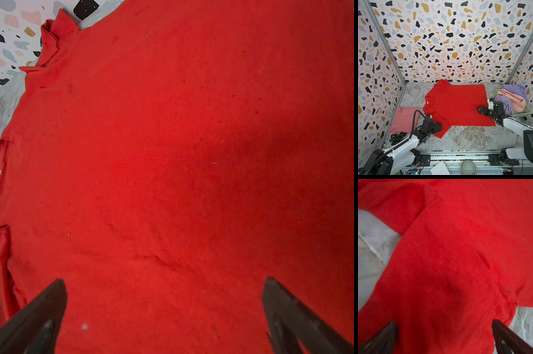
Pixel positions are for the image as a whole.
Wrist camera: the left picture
1. depth check: the spot at pixel (70, 94) beyond the spot at pixel (148, 267)?
Yep
2. From this vantage point, how far off is the spot at pixel (20, 157)?
38.3 cm
3. Tell me the distance between the camera and the spot at pixel (211, 162).
18.3 cm
4. Depth to the spot at pixel (251, 132), please.
17.2 cm
5. Please tell me whether the spot at pixel (4, 251) or the spot at pixel (231, 238) is farther from the camera.
The spot at pixel (4, 251)
6. Measure the straight-line distance from the spot at pixel (70, 94) to the spot at pixel (251, 132).
32.0 cm
